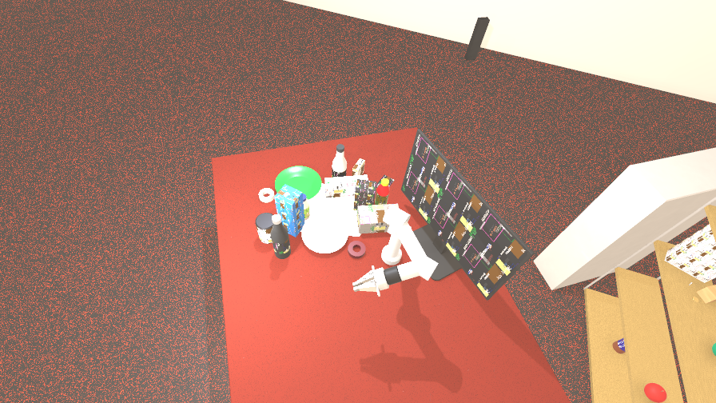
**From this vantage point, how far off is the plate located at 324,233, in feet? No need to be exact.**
5

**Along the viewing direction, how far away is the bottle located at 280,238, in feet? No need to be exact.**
4

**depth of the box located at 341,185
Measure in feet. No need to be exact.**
5

